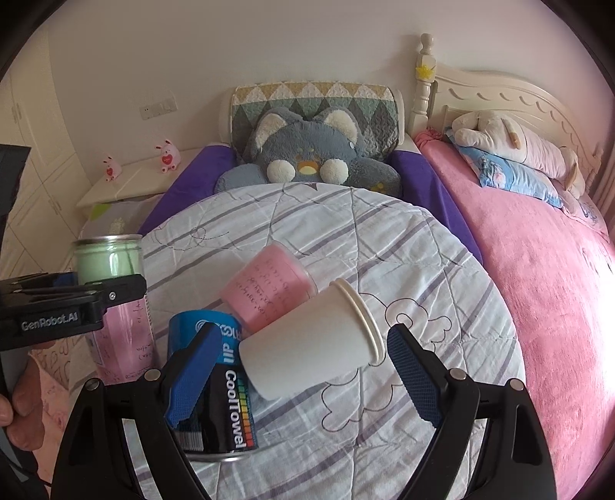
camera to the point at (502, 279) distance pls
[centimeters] ~41.8 cm
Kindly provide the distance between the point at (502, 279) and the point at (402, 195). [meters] ~0.403 m
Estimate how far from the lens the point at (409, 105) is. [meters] ~0.844 m
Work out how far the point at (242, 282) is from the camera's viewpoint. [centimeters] ~19.0 cm
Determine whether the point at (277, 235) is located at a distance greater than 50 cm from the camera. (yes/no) no
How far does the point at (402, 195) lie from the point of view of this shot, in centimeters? ~68.3 cm
